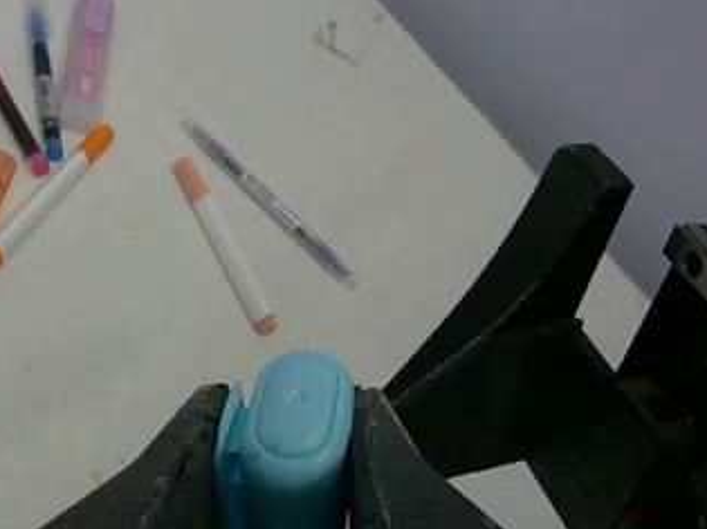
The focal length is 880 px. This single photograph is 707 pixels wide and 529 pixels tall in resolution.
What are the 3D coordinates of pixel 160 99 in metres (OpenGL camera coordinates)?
(-0.126, 0.108, -0.570)

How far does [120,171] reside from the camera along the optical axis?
1.708 ft

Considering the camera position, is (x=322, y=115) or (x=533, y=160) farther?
(x=533, y=160)

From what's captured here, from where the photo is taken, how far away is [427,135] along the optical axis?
0.694m

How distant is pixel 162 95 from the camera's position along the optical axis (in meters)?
0.572

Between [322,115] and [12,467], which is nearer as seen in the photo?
[12,467]

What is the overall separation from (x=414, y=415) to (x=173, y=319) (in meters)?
0.285

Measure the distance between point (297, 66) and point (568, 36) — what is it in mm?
239

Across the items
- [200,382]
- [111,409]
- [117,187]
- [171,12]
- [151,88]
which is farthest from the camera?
[171,12]

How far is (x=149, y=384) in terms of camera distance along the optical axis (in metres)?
0.457

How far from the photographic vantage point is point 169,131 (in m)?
0.559

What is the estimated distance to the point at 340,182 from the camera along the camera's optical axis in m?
0.613

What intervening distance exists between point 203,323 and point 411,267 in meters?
0.169

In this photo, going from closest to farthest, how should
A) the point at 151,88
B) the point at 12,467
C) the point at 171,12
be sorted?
the point at 12,467
the point at 151,88
the point at 171,12

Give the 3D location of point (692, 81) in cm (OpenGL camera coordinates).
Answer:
(26.7, 14.4, -68.7)

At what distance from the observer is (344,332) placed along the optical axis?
543mm

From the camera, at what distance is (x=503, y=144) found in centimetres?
74.1

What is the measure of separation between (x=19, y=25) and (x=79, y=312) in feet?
0.671

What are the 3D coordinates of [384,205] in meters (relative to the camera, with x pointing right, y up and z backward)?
(0.022, 0.042, -0.624)

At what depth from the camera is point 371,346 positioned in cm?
54.7

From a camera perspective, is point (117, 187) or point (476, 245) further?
point (476, 245)

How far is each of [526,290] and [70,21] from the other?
450 mm

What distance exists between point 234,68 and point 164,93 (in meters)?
0.067
